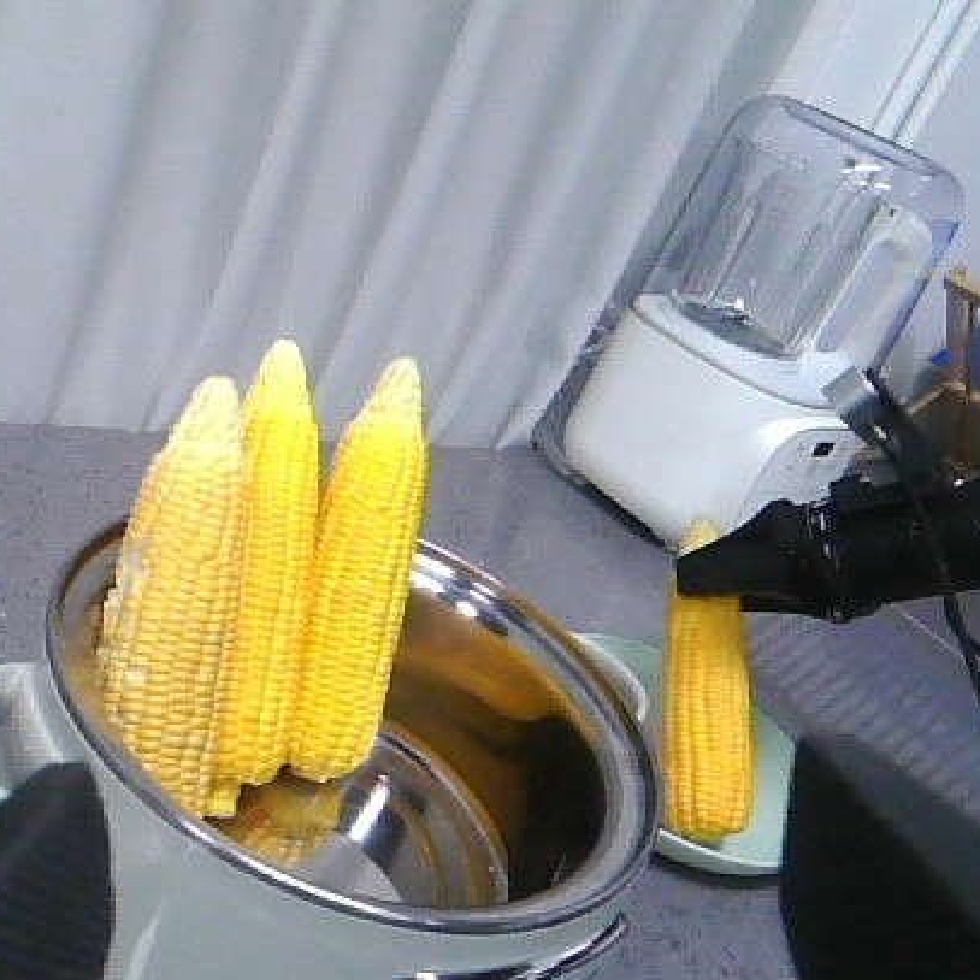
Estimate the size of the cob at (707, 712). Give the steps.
Actual size ≈ 13.1 cm
Endpoints: (707, 598), (707, 839)
Apparent size = 839 - 598 = 241 px
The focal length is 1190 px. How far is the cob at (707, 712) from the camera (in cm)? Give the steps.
Depth = focal length × actual size / apparent size = 1190 × 13.1 / 241 = 64.7 cm
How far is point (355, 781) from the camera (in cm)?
52.9
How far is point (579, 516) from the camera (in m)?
1.036
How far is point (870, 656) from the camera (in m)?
1.017
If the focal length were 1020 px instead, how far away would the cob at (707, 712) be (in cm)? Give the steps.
Depth = focal length × actual size / apparent size = 1020 × 13.1 / 241 = 55.4 cm
